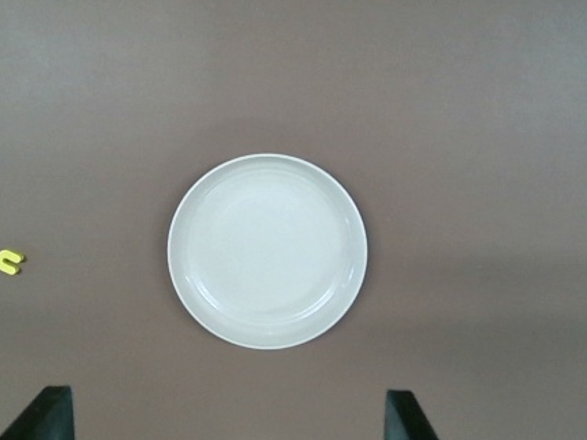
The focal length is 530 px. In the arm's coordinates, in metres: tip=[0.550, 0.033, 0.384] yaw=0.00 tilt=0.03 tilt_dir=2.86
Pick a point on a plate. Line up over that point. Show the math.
Plate: at (267, 239)
Spot straight below the gripper: (265, 226)
Offset right in the image ~ 0.002 m
Offset up in the image ~ -0.014 m
Image right, in the arm's axes = (cos(yaw), sin(yaw)) = (cos(0.00), sin(0.00)) = (1.000, 0.000)
Image up, in the arm's axes = (-sin(yaw), cos(yaw)) = (0.000, 1.000)
Move = offset right * image right + offset up * image up = 0.002 * (1.000, 0.000) + (-0.014) * (0.000, 1.000) = (0.002, -0.014) m
New position = tip + move = (0.550, 0.033) + (0.002, -0.014) = (0.552, 0.019) m
Distance to move = sqrt(0.002**2 + (-0.014)**2) = 0.014 m
Already lined up (within 0.02 m)? 0.014 < 0.02, so yes
